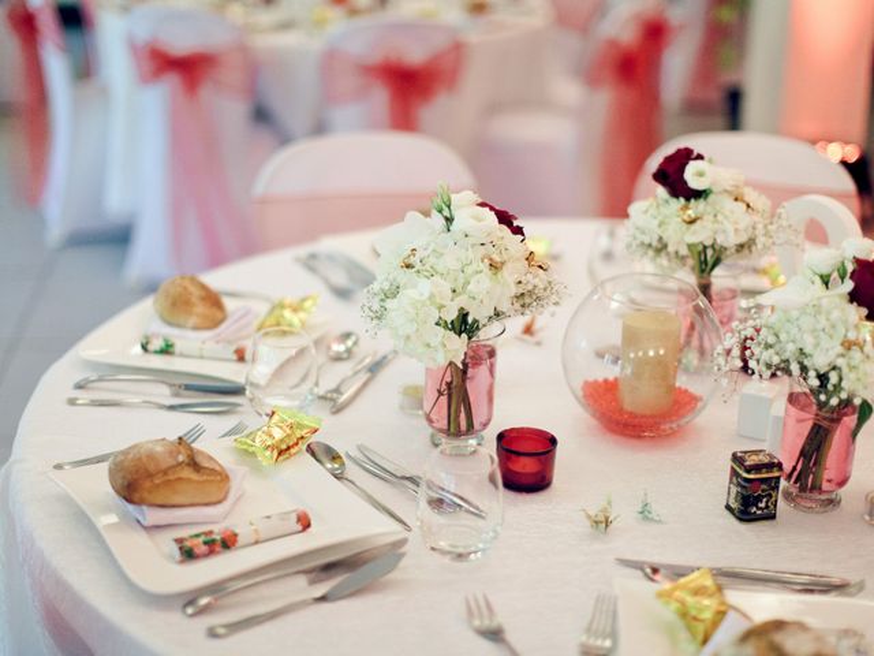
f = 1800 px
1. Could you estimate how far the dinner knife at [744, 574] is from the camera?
1.75 meters
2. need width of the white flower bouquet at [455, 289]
0.19 meters
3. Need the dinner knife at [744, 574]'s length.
0.23 meters
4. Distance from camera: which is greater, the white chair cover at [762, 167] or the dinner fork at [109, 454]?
The white chair cover
